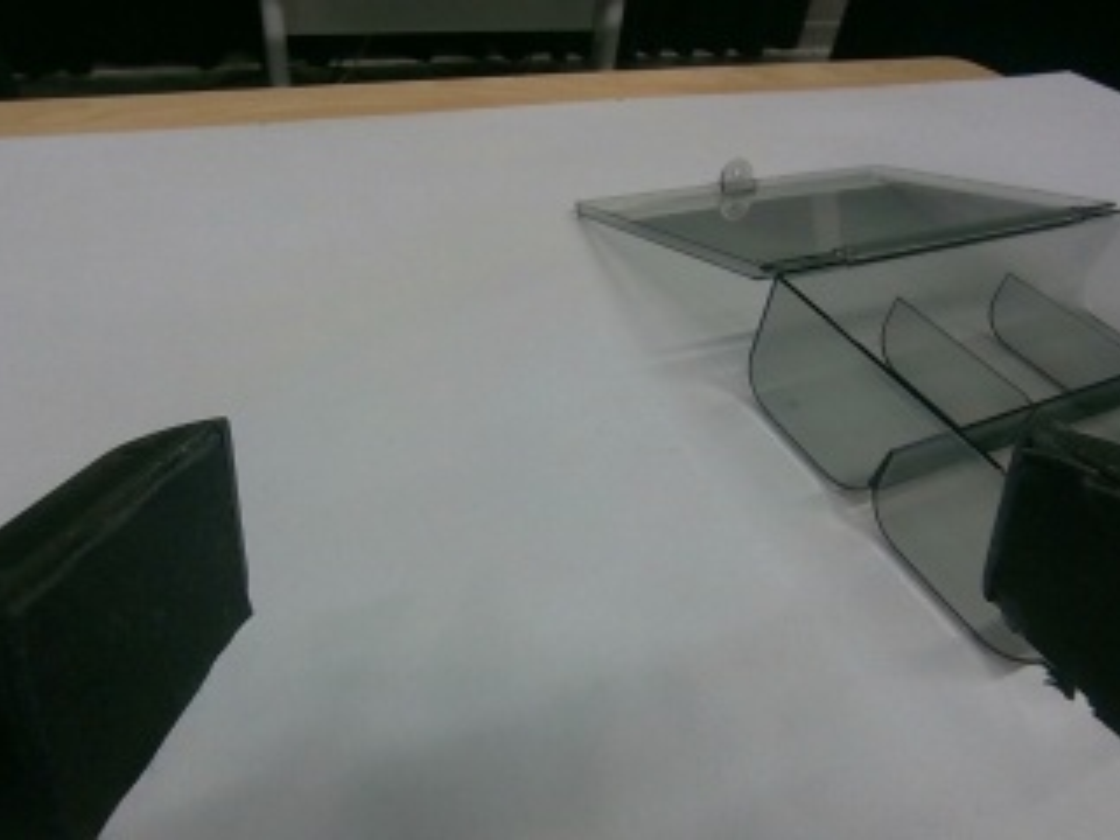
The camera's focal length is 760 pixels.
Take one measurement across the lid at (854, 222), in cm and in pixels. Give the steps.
Physical size: about 16.8 cm
Edge pixels: (582, 211), (1023, 230)
Size in pixels = sqrt((1023 - 582)^2 + (230 - 211)^2) = 441 px
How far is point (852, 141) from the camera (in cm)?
43.2
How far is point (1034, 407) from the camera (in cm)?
23.6
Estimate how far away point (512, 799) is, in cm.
15.4
